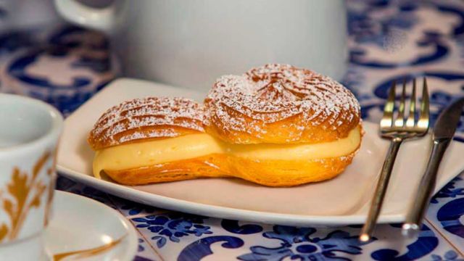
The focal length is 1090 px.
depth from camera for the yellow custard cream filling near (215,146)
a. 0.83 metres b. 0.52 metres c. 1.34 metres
b
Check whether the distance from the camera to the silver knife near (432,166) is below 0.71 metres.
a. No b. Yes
b
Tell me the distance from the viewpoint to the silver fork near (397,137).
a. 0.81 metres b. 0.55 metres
b
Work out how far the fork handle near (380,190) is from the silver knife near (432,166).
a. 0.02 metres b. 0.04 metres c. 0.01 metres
b
